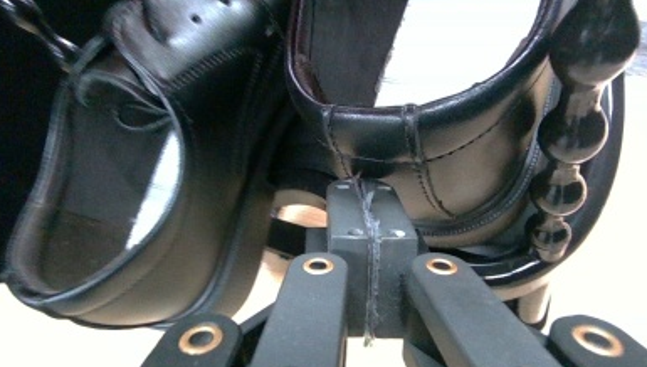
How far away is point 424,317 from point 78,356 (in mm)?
398

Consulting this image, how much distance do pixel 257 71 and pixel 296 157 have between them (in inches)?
2.21

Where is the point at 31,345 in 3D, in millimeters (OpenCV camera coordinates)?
(-299, 166, 373)

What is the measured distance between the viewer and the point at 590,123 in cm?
8.0

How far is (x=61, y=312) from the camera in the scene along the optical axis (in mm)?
133

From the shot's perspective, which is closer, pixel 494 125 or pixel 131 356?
pixel 494 125

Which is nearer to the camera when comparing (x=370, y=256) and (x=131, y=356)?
(x=370, y=256)

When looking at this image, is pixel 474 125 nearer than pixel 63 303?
Yes

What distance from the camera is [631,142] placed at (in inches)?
10.67

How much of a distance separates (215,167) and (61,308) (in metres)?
0.078

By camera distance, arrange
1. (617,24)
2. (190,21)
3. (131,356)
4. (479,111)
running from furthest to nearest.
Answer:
(131,356)
(190,21)
(479,111)
(617,24)

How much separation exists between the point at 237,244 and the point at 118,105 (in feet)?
0.320

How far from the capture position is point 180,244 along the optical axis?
153 millimetres

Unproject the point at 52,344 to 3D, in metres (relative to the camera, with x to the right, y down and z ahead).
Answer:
(-0.270, 0.160, 0.363)

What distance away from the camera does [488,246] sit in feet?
0.521

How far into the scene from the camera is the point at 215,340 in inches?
2.13

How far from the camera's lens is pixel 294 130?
0.728ft

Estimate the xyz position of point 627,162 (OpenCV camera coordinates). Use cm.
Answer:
(22.4, -1.6, 26.4)

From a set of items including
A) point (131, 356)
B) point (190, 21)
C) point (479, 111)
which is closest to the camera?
point (479, 111)

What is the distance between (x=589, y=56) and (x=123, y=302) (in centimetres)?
16.5

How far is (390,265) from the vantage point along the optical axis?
81 millimetres

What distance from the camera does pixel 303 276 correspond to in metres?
0.069

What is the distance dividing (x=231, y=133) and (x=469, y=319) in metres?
0.142
